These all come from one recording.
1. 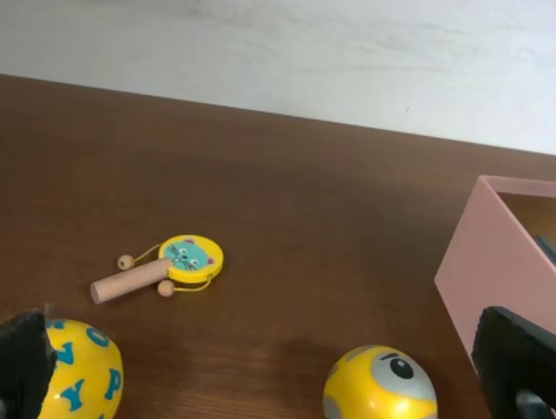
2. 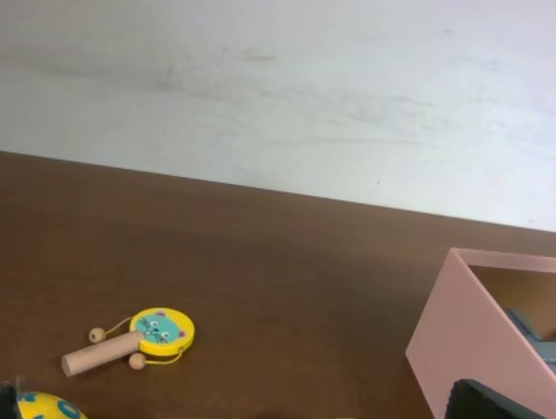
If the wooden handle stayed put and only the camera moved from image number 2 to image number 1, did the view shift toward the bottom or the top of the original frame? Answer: the bottom
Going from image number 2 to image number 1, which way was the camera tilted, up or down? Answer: down
